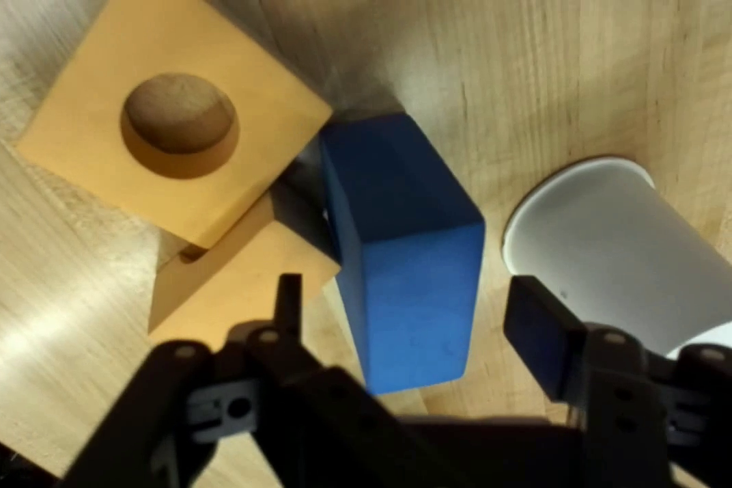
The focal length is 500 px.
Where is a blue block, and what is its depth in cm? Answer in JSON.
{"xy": [410, 253], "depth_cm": 15.1}
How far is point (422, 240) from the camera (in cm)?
14.8
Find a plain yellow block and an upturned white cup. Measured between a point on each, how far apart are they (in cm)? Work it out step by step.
Plain yellow block: pixel (252, 277), depth ≈ 19.3 cm
Upturned white cup: pixel (625, 260), depth ≈ 20.3 cm
Difference in the image plane ≈ 15.0 cm
Depth difference = 20.3 - 19.3 = 1.0 cm
Straight-line distance = sqrt(difference in the image plane^2 + depth difference^2) = sqrt(15.0^2 + 1.0^2) = 15.0 cm
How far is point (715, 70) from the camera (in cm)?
21.6
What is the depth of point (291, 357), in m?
0.111
